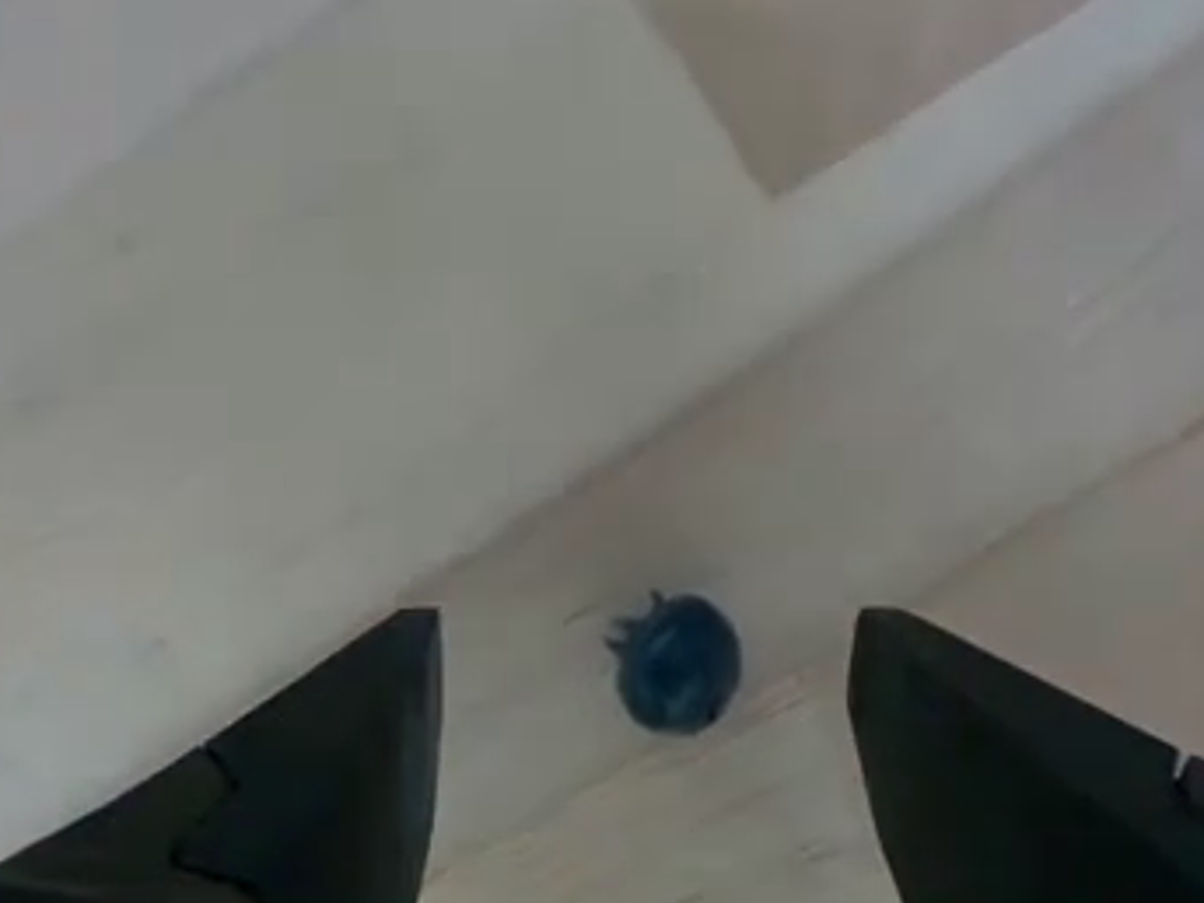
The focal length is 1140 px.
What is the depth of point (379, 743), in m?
0.078
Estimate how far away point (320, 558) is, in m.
0.137
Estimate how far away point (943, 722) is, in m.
0.080
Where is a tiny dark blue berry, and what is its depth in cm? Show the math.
Position in the image: (673, 645)
Edges: (673, 596), (673, 733)
Span in pixels = 733 - 596 = 137 px
True span ≈ 1.6 cm
Depth = focal length · true span / span in pixels = 1140 · 1.6 / 137 = 13.3 cm
